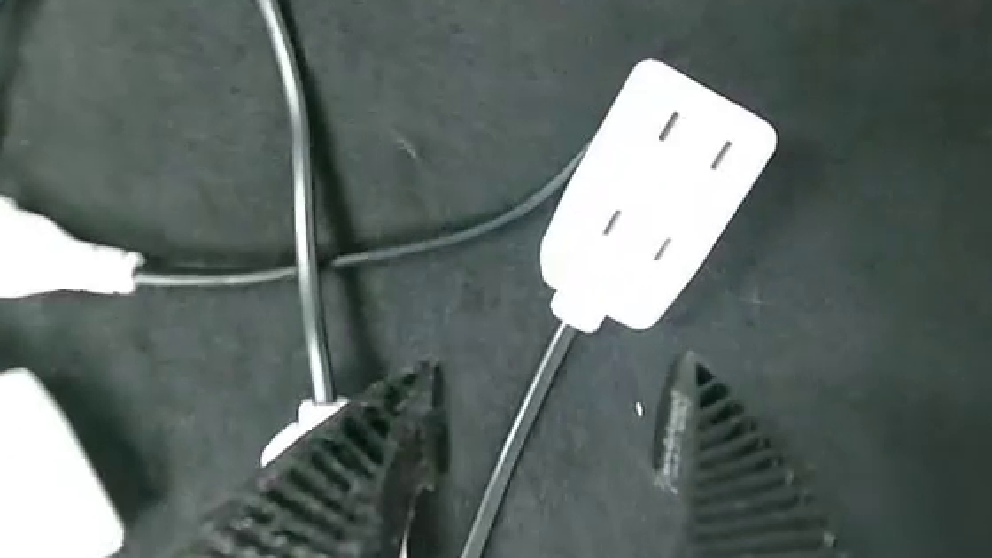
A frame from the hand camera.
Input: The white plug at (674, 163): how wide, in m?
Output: Maybe 0.030 m.
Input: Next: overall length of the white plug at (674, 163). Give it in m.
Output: It's 0.055 m long.
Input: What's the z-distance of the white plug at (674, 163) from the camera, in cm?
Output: The white plug at (674, 163) sits about 15.3 cm away.
